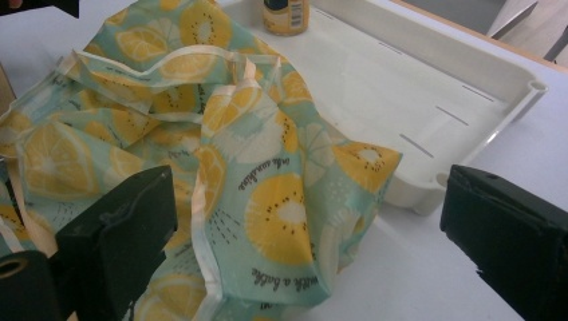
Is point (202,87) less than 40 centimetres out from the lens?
yep
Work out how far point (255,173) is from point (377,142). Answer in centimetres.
16.1 centimetres
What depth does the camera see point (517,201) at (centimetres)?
6.7 centimetres
